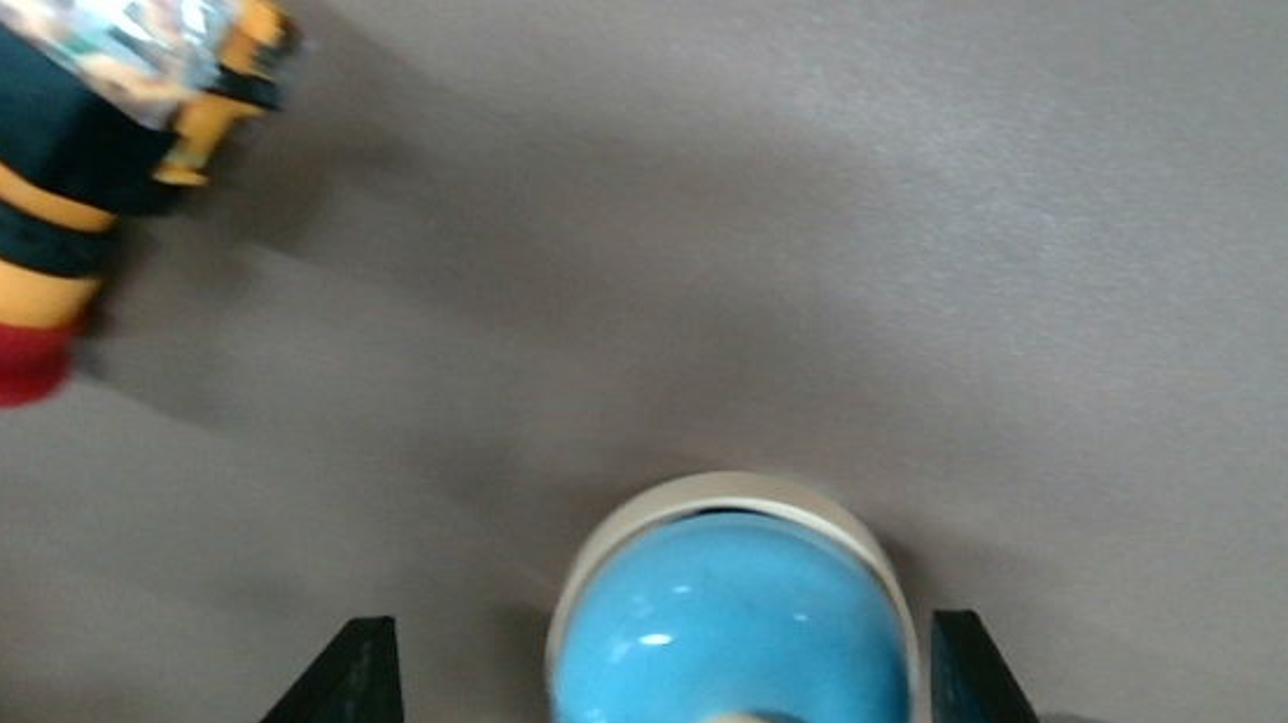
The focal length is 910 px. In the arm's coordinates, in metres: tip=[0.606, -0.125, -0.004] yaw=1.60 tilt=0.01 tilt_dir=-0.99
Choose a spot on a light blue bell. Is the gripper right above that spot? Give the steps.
Light blue bell: at (731, 684)
Where the gripper would land: (664, 630)
Error right in the image ≈ 0.012 m
Error up in the image ≈ 0.009 m, after correcting for the viewing angle (in raw pixels, the point is below the landing spot)
Image right, in the arm's axes = (cos(yaw), sin(yaw)) = (cos(1.60), sin(1.60)) = (-0.029, 1.000)
Image up, in the arm's axes = (-sin(yaw), cos(yaw)) = (-1.000, -0.029)
Move = error right · image right + error up · image up = 0.012 · (-0.029, 1.000) + 0.009 · (-1.000, -0.029) = (-0.009, 0.012) m
New position = tip + move = (0.606, -0.125) + (-0.009, 0.012) = (0.597, -0.113) m
Distance to move = √((-0.009)² + 0.012²) = 0.015 m
Lined up (within 0.02 m)? 0.015 < 0.02, so yes
